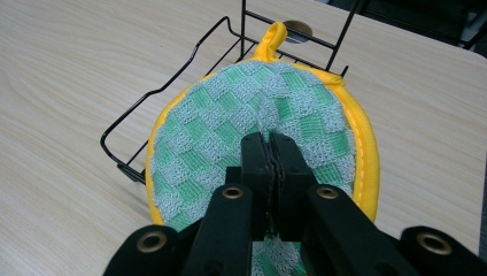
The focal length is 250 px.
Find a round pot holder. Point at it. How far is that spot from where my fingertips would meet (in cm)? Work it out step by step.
Where the fingertips would meet: pixel (262, 152), depth ≈ 11.2 cm
Round pot holder: pixel (230, 132), depth ≈ 12.9 cm
Ahead = object depth − fingertip depth = 12.9 − 11.2 = 1.7 cm
Right of the fingertips ≈ -1.5 cm
Down from the fingertips ≈ -0.9 cm
Straight-line distance = √(ahead² + right² + down²) = √(1.7² + (-1.5)² + (-0.9)²) = 2.4 cm
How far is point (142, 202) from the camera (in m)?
0.230
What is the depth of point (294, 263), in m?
0.093
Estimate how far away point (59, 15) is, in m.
0.365
